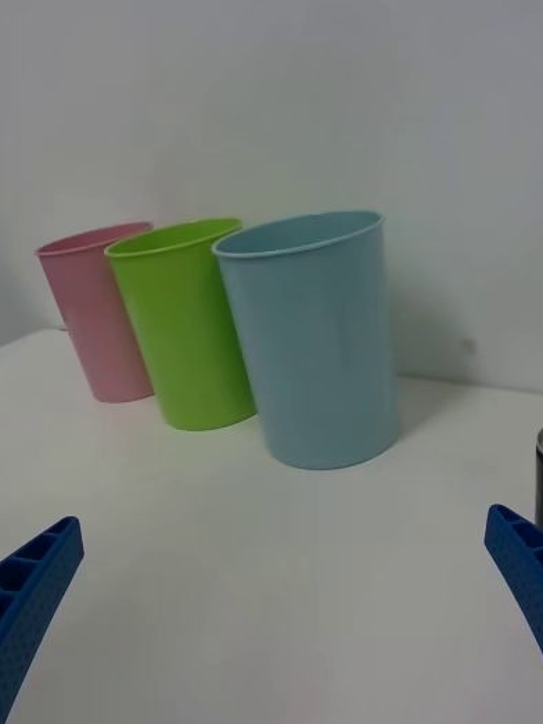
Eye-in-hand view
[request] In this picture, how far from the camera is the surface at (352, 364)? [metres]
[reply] Looks like 0.495 m.
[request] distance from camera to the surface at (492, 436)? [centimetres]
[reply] The surface at (492, 436) sits about 53.2 cm away.
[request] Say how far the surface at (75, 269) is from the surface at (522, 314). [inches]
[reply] Best guess: 21.1 in.
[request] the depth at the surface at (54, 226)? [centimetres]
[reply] About 102.1 cm.
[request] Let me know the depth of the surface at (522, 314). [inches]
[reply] I'd say 22.1 in.
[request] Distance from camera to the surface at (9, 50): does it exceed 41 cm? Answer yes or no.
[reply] yes
